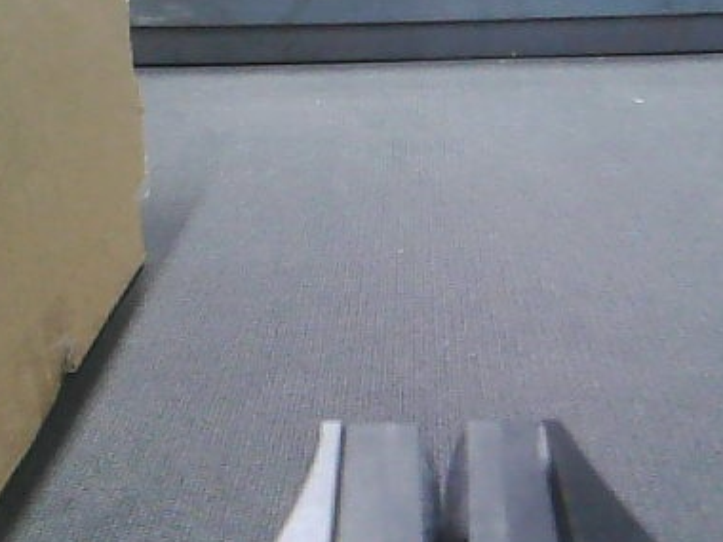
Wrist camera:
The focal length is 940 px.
<question>What's the camera's distance to the belt at column 645, row 223 (centimetres)?</question>
<answer>56 centimetres</answer>
<question>distance from camera to point column 413, row 231 (centimetres)?</question>
<answer>57 centimetres</answer>
<question>Point column 122, row 436 and point column 508, row 160: which is further from the camera?</question>
<answer>Point column 508, row 160</answer>
<question>What's the distance to point column 90, row 364 from the camera position (centimetres)?</question>
<answer>45 centimetres</answer>
<question>How far does the camera sit from point column 562, row 6 (centimetres)?</question>
<answer>93 centimetres</answer>
<question>Is the gap between the camera and point column 40, row 396 smaller than 20 centimetres? Yes or no?</question>
<answer>No</answer>
<question>Please give distance of the belt at column 645, row 223 from point column 508, row 160. Measure in centimetres.</question>
<answer>14 centimetres</answer>
<question>Give the depth of point column 139, row 371 relative to the camera. Measure in centimetres.</question>
<answer>44 centimetres</answer>
